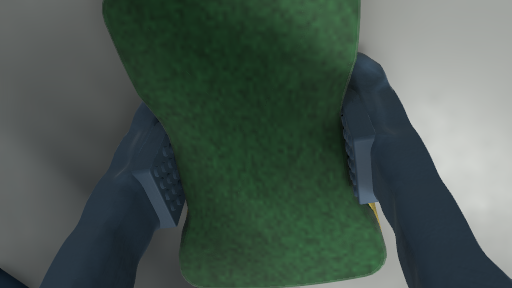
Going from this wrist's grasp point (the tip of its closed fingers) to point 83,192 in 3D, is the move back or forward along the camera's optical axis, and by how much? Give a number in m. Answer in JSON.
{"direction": "forward", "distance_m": 0.031}

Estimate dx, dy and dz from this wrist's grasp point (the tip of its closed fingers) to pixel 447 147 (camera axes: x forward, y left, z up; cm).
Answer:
(0.7, -6.4, -1.2)

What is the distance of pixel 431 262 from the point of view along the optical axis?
6.8 cm

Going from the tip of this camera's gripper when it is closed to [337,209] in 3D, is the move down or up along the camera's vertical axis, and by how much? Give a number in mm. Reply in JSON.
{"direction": "down", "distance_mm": 29}

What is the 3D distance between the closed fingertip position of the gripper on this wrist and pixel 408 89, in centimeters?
5.0

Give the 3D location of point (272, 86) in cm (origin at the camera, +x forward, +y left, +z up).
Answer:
(10.5, -0.4, 1.5)

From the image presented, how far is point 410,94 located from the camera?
0.138 meters

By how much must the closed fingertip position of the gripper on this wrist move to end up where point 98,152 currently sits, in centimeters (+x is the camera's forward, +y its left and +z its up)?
(2.4, 6.2, -1.4)

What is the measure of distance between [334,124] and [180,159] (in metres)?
0.044

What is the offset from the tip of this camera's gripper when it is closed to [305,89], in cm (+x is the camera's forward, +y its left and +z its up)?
(-3.1, -1.1, 0.3)

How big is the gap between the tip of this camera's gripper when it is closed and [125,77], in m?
0.051

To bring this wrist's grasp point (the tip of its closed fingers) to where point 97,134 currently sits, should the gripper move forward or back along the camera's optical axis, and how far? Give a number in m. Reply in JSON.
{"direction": "forward", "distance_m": 0.021}

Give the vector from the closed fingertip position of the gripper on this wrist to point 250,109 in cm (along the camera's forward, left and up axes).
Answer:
(-2.7, 0.3, -0.2)

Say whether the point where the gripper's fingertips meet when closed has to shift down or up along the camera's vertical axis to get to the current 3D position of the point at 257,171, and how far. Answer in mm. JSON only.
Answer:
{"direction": "down", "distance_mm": 18}

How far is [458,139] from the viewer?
0.463 feet

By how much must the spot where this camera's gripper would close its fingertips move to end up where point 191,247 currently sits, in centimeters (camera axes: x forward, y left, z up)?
(-0.9, 2.1, -4.2)

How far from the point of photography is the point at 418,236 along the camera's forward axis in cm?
7.3

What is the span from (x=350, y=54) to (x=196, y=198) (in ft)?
0.191

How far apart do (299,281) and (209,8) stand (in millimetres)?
83

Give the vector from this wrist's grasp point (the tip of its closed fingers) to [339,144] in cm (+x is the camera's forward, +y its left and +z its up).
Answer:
(-2.6, -2.0, -1.1)
